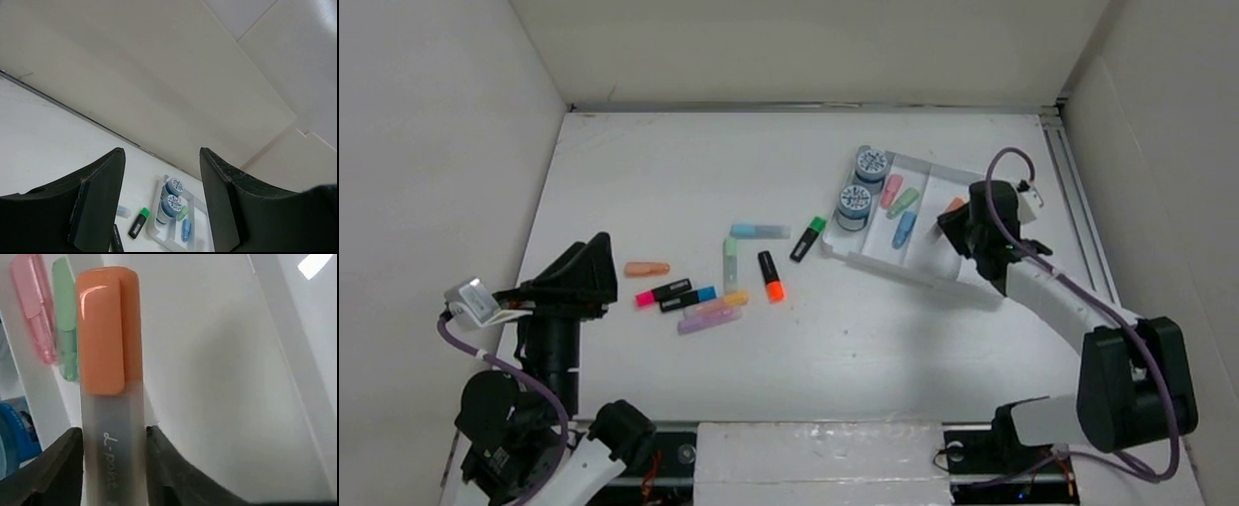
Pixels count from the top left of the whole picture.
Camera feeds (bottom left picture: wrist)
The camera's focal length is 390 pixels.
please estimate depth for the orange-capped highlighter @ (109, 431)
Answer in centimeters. 12.9 cm
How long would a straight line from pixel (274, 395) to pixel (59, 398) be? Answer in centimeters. 16.0 cm
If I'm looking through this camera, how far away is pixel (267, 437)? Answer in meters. 0.212 m
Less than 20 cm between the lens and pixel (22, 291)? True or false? False
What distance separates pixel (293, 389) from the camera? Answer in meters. 0.202 m
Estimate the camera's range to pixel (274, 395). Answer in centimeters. 20.7 cm
